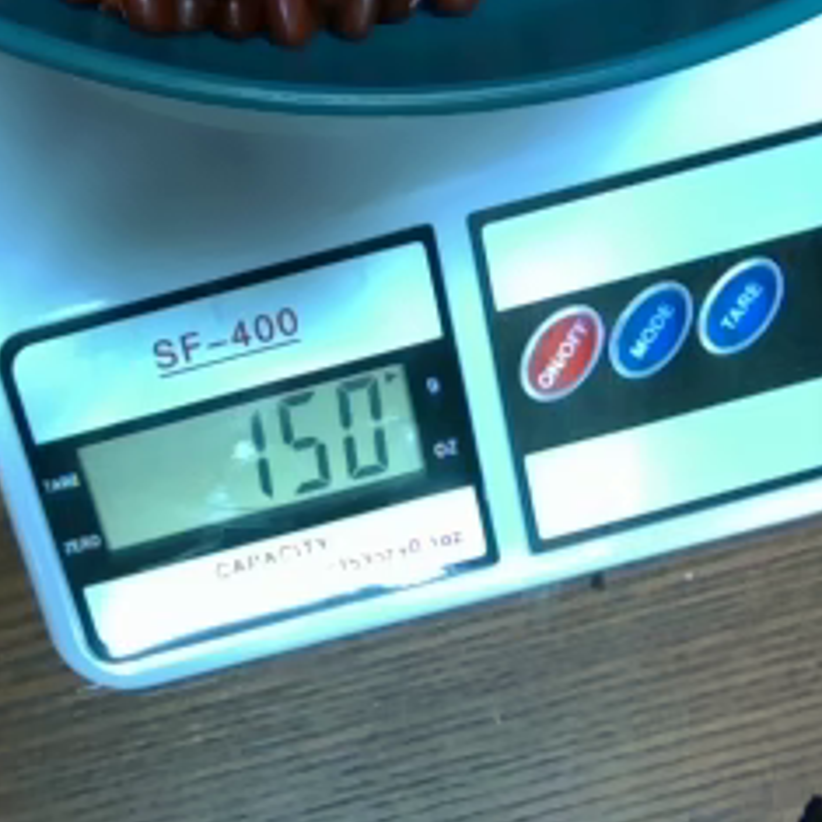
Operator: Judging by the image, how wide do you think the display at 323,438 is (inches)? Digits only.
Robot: 0.7
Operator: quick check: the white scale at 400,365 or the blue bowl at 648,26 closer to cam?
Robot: blue bowl
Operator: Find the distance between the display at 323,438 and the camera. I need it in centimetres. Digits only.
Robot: 17.9
